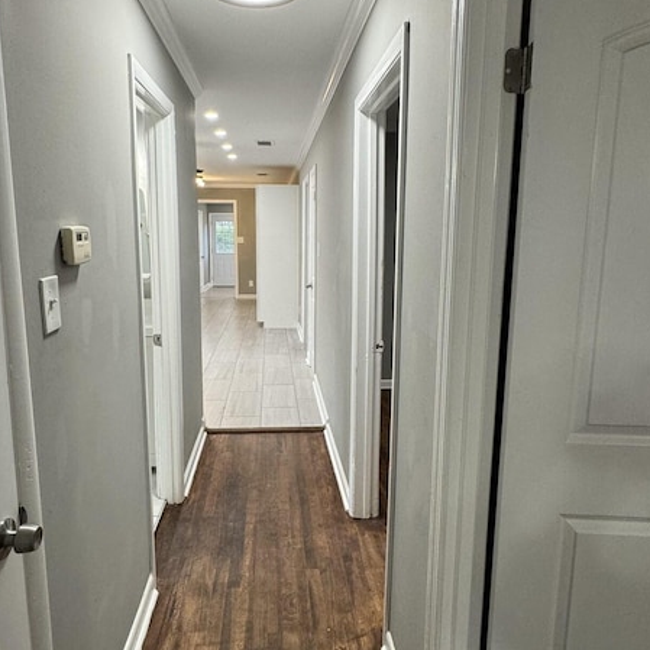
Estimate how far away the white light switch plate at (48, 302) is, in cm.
111.3
